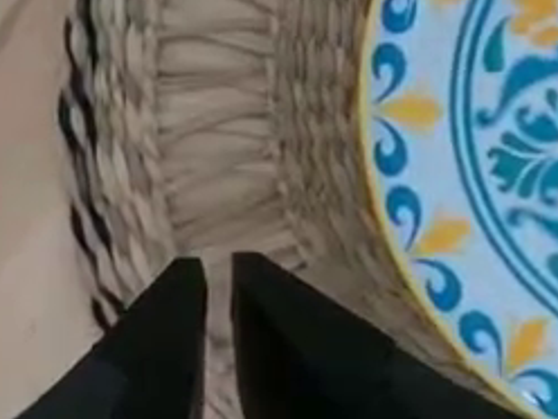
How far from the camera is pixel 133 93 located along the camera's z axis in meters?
0.213

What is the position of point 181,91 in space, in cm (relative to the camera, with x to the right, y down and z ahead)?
(-2.9, -3.5, 21.5)

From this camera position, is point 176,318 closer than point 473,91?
Yes

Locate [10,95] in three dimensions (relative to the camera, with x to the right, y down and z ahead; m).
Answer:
(-0.086, -0.036, 0.221)

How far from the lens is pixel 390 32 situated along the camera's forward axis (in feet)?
0.666

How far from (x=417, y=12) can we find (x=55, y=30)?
108mm

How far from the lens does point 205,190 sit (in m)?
0.215

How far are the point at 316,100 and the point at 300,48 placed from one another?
16 millimetres

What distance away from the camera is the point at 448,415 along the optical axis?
0.065 metres

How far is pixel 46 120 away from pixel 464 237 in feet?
0.418

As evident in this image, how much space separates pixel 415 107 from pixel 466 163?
0.020 metres

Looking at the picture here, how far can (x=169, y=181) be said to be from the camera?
21.4 centimetres

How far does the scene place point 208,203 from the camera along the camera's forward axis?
0.215 m

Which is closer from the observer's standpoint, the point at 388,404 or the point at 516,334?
the point at 388,404

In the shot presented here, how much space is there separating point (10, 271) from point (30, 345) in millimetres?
25

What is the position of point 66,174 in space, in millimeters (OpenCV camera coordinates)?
(-67, -11, 223)

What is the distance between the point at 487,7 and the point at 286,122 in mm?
61

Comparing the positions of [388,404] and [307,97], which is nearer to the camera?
[388,404]

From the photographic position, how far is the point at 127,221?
0.215 meters

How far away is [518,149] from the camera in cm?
20.5

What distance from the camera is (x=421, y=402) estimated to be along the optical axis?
0.067 meters
